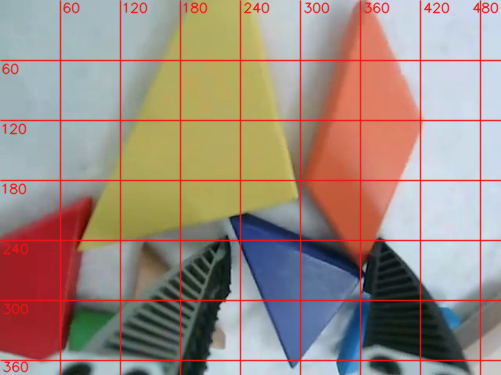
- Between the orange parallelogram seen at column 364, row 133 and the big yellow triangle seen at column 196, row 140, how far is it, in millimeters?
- Just about 44 mm.
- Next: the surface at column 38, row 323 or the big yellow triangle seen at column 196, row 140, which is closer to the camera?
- The big yellow triangle seen at column 196, row 140, I think.
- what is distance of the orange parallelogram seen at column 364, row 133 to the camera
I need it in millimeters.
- Close to 92 mm.
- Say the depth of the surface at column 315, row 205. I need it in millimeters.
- I'd estimate 109 mm.
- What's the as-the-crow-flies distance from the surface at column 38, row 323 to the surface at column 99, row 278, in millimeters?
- About 23 mm apart.
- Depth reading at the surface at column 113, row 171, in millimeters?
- 95 mm or so.
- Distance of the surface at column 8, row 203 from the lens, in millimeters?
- It's roughly 107 mm from the lens.
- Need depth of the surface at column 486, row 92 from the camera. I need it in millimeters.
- It's 97 mm away.
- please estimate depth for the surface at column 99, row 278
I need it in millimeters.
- I'd estimate 118 mm.
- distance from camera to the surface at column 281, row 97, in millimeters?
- Approximately 96 mm.
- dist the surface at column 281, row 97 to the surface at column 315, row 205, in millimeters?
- Just about 35 mm.
